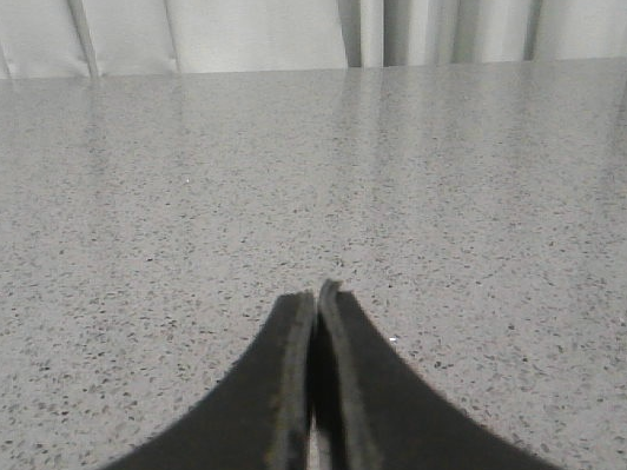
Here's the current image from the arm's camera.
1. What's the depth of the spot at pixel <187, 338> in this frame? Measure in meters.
Approx. 0.242 meters.
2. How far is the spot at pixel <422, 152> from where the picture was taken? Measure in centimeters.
Approx. 42.6 centimeters.
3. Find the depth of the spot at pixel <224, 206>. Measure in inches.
Approx. 13.9 inches.
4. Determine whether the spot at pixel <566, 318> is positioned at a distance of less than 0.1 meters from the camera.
No.
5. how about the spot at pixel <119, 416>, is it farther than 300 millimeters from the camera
No.
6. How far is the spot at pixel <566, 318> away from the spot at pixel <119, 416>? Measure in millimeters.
Approx. 182 millimeters.
